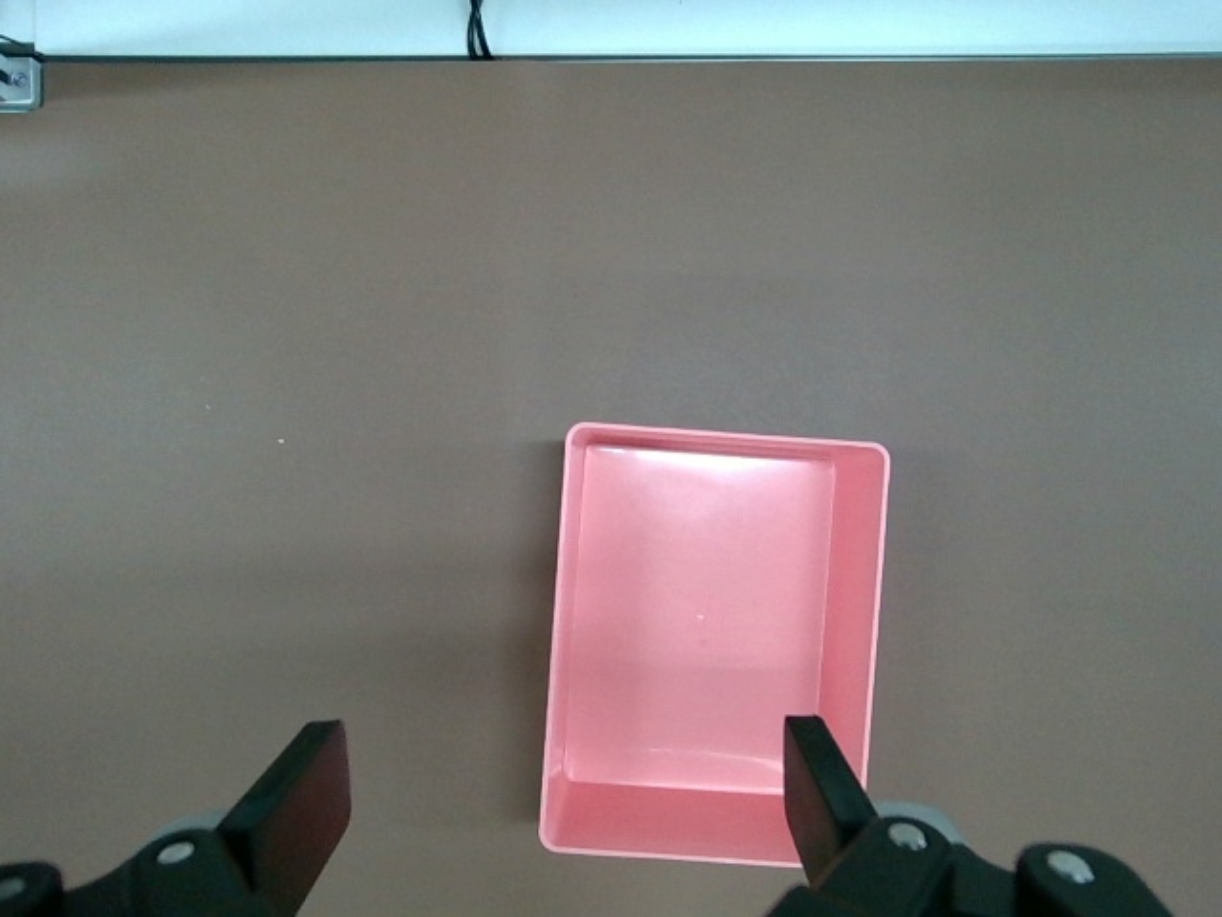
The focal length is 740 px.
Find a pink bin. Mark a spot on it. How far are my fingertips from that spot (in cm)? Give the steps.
Where the fingertips would meet: pixel (567, 730), depth ≈ 16.4 cm
Pink bin: pixel (718, 574), depth ≈ 64.4 cm
Forward = object depth - fingertip depth = 64.4 - 16.4 = 48.0 cm
Right of the fingertips ≈ 10.0 cm
Down from the fingertips ≈ 3.8 cm
Straight-line distance = √(forward² + right² + down²) = √(48.0² + 10.0² + 3.8²) = 49.2 cm
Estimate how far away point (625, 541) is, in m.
0.645
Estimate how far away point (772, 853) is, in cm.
56.2
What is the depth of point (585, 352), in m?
0.642
